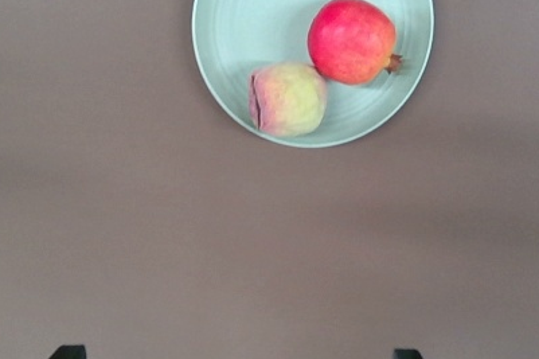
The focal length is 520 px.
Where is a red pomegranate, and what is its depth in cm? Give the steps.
Location: (351, 34)
Endpoints: (308, 49), (395, 31)
Apparent span = √((395 - 308)² + (49 - 31)²) = 89 px
True span ≈ 7.6 cm
Distance = focal length · true span / apparent span = 520 · 7.6 / 89 = 44.4 cm
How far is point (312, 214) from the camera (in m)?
0.578
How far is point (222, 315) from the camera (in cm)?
62.4
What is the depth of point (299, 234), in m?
0.586
